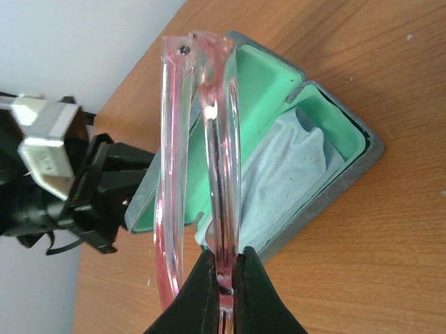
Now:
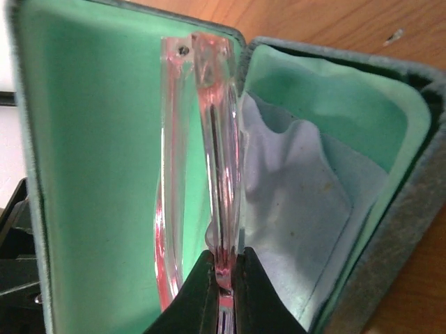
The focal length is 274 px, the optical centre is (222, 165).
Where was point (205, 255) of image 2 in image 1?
on the gripper
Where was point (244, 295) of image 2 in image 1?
on the gripper
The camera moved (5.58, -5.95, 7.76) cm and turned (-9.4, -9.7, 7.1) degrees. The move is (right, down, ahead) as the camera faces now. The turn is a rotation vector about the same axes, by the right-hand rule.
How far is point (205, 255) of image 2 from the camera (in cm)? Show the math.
Same point in image 1: it moves with the camera, so can't triangulate
Estimated depth ≈ 8.4 cm
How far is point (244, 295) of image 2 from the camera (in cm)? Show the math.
Same point in image 1: it moves with the camera, so can't triangulate
Estimated depth ≈ 6.3 cm
